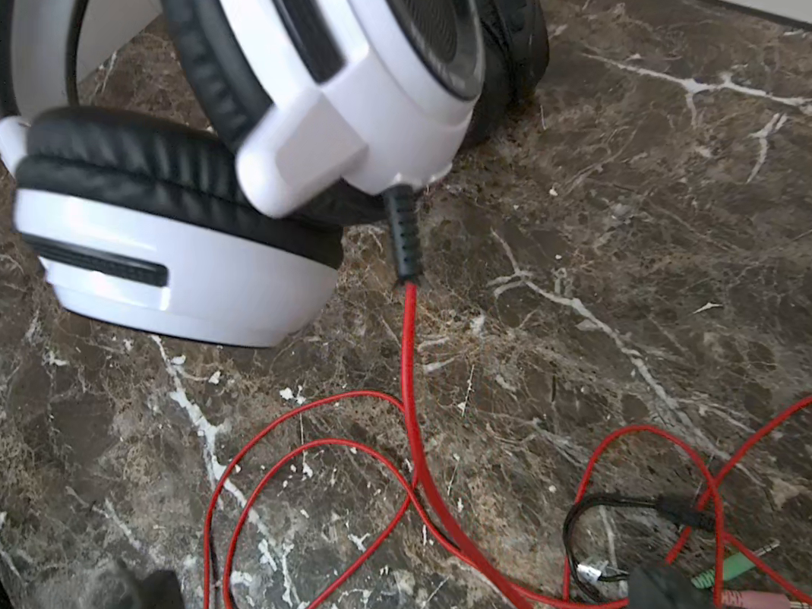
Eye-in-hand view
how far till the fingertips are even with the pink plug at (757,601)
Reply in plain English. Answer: The remaining forward travel before the fingers are even with the pink plug at (757,601) is 10.4 cm.
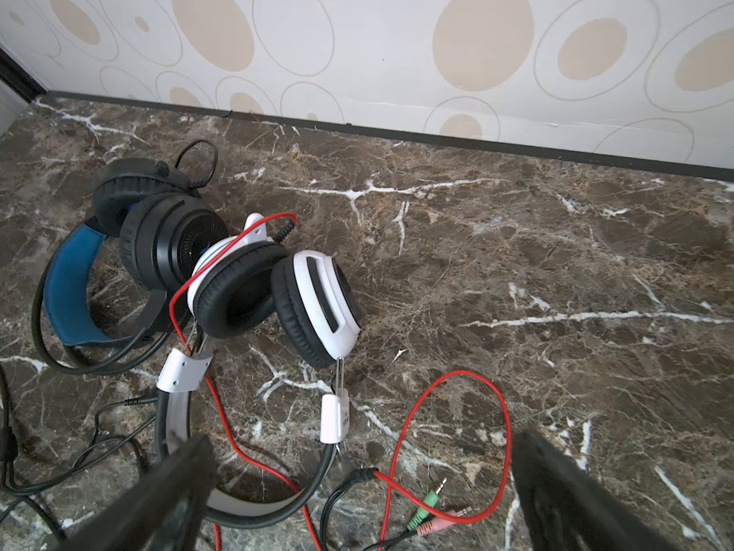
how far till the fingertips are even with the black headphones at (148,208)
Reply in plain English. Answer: The remaining forward travel before the fingers are even with the black headphones at (148,208) is 22.3 cm.
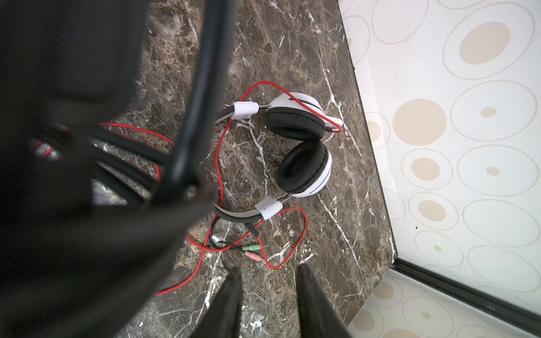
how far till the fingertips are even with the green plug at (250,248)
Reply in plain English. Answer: The remaining forward travel before the fingers are even with the green plug at (250,248) is 17.1 cm.
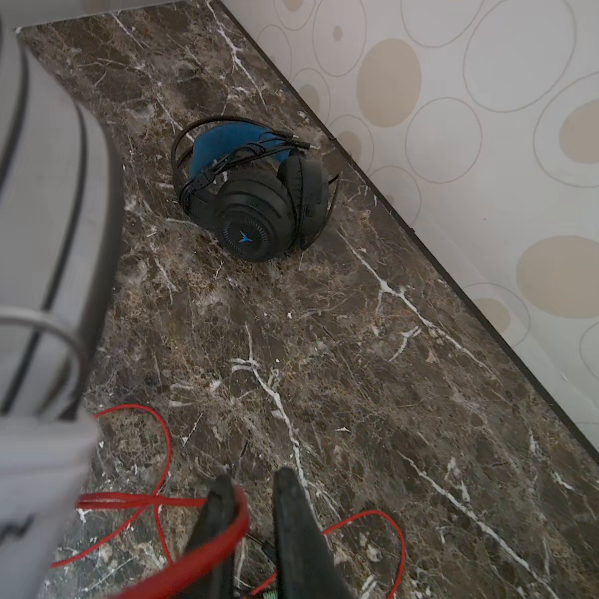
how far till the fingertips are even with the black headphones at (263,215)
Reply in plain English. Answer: The remaining forward travel before the fingers are even with the black headphones at (263,215) is 29.0 cm.
